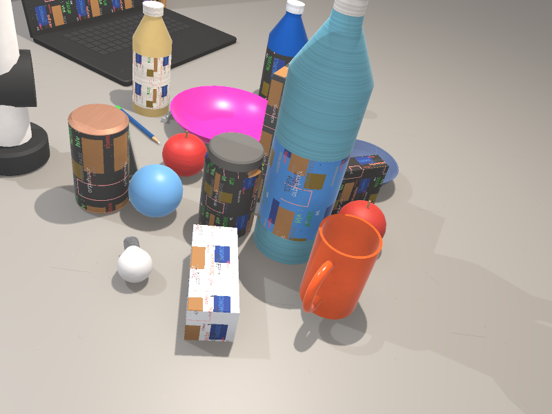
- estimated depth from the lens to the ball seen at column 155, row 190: 579mm
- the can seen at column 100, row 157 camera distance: 553mm
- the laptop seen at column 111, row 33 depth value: 1003mm
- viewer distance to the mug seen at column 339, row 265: 496mm
